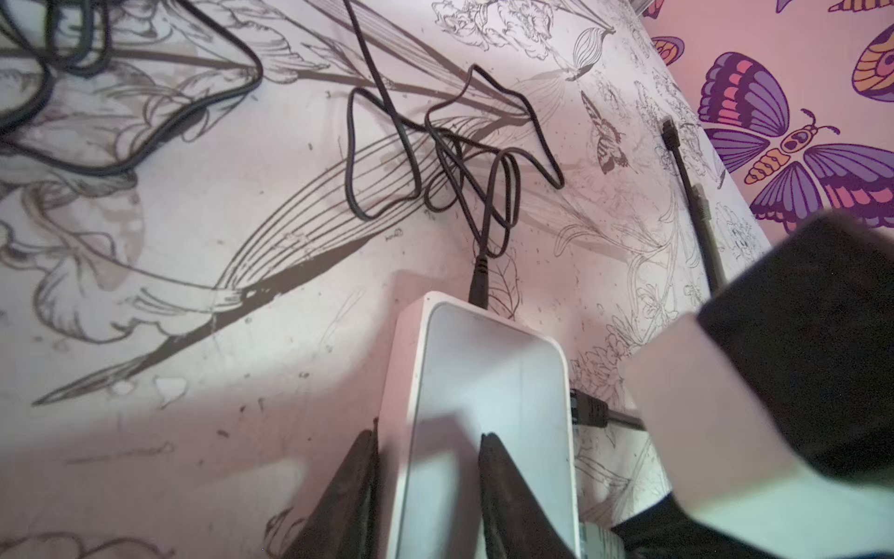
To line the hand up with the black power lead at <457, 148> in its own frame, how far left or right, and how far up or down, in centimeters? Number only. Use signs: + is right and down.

(+1.8, -6.7)

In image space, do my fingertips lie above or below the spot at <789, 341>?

below

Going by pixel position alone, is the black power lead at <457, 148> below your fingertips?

no

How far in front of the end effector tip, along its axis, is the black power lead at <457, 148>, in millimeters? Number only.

125

